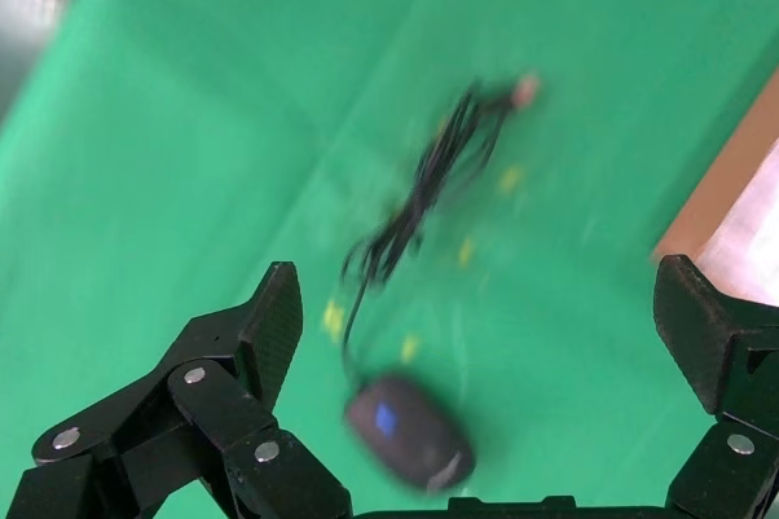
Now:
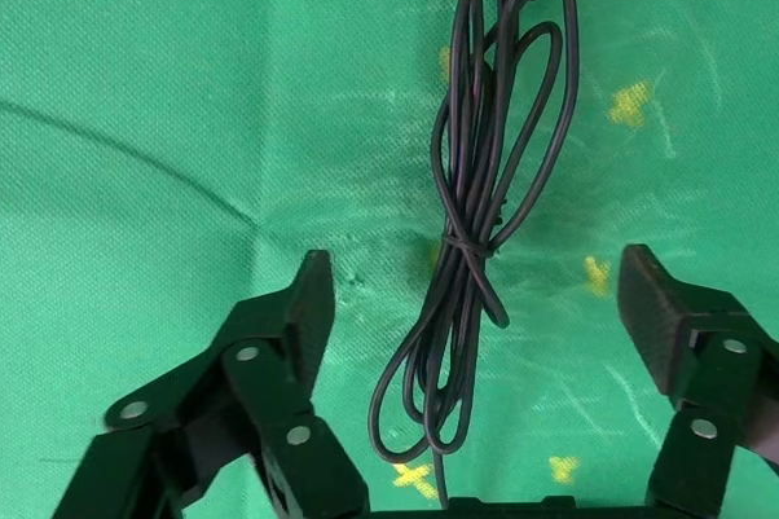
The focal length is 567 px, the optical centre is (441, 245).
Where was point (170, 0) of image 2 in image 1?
[343, 58]
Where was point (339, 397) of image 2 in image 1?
[329, 276]
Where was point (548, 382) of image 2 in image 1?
[434, 311]
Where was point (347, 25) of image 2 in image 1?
[414, 103]
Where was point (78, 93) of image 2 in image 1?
[281, 78]
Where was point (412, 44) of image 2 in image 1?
[438, 123]
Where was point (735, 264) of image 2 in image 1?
[544, 287]
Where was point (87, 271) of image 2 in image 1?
[239, 159]
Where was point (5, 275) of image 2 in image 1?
[198, 144]
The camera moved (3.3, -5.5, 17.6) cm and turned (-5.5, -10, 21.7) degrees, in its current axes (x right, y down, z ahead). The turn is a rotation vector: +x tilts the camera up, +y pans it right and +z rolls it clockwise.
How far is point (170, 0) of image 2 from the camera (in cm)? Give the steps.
Same point in image 1: (343, 58)
Lens distortion: small
Corrected for the turn = (343, 58) rotated by (5.5, 10, -21.7) degrees = (366, 34)
Disparity in x = 366 − 170 = 196 px
Pixels from centre = 366 − 441 = -75 px
Depth = (focal length × move right − pixels from centre × move ahead) / disparity = (567 × 3.3 − (-75) × 17.6) / 196 = (1871.1 − (-1320)) / 196 = 3191.1 / 196 = 16.3 cm
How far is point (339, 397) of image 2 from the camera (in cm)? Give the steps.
Same point in image 1: (329, 276)
Lens distortion: small
Corrected for the turn = (329, 276) rotated by (5.5, 10, -21.7) degrees = (436, 243)
Disparity in y = 243 − 397 = -154 px
Pixels from centre = 243 − 245 = -2 px
Depth = (focal length × move down − pixels from centre × move ahead) / disparity = (567 × (-5.5) − (-2) × 17.6) / (-154) = (-3118.5 − (-35.2)) / (-154) = -3083.3 / (-154) = 20.0 cm
